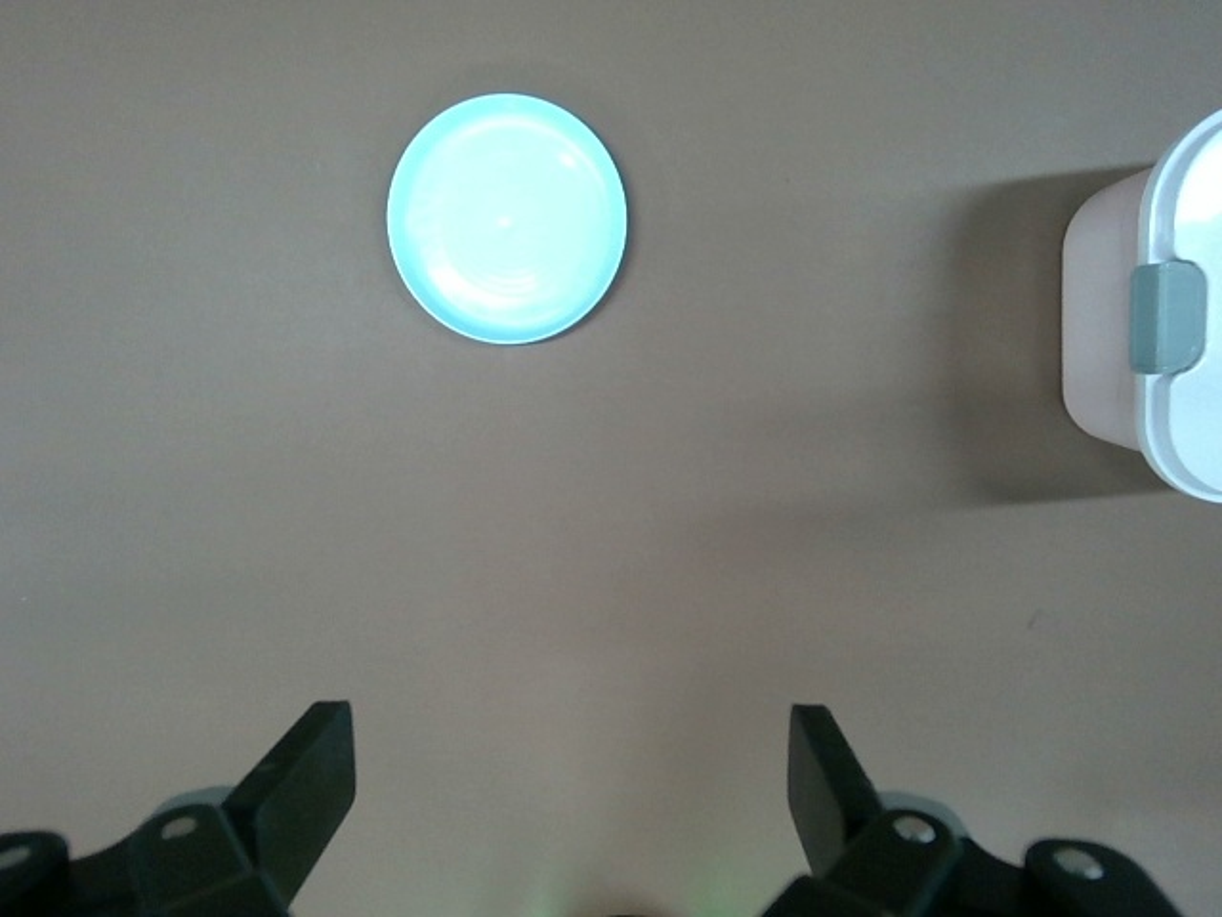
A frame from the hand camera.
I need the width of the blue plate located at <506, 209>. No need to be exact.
Around 18 centimeters across.
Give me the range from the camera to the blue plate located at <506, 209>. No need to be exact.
58 centimeters, roughly.
